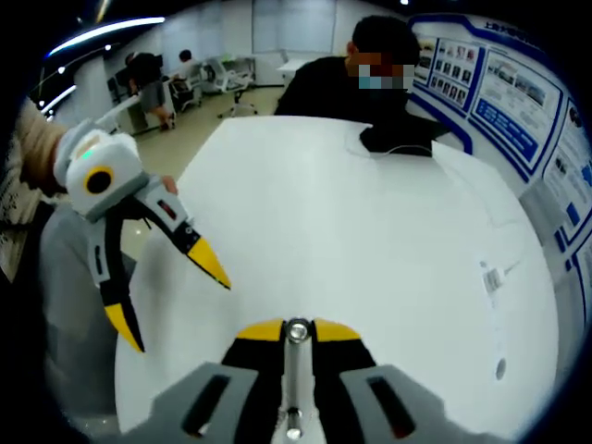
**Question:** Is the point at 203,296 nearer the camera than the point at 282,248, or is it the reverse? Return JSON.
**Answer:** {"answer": "point at 203,296"}

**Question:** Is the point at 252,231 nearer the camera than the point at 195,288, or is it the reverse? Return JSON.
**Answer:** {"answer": "point at 195,288"}

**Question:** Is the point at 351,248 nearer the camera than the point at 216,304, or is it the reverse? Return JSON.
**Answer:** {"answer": "point at 216,304"}

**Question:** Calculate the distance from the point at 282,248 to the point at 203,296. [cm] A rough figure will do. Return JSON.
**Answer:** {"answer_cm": 12}

